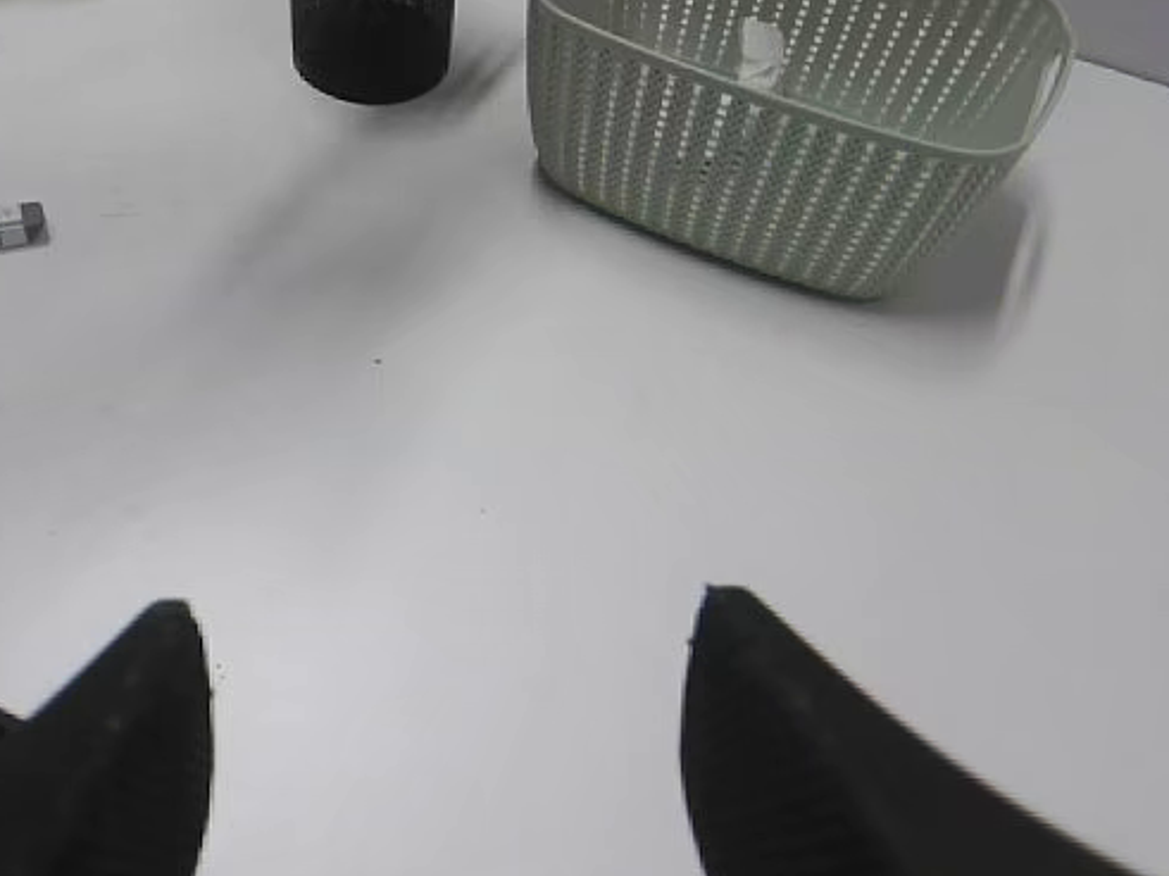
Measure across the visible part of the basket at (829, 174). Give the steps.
Actual span: about 18.5 cm
Edge pixels: (532, 3), (1013, 164)
Span in the image = sqrt((1013 - 532)^2 + (164 - 3)^2) = 507 px
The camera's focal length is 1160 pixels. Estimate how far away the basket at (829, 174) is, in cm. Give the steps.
Distance from the camera = focal length * actual span / span in the image = 1160 * 18.5 / 507 = 42.3 cm
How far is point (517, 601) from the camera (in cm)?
38.2
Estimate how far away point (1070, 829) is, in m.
0.349
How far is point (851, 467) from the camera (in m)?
0.430
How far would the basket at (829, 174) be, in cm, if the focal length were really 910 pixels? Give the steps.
Distance from the camera = focal length * actual span / span in the image = 910 * 18.5 / 507 = 33.2 cm
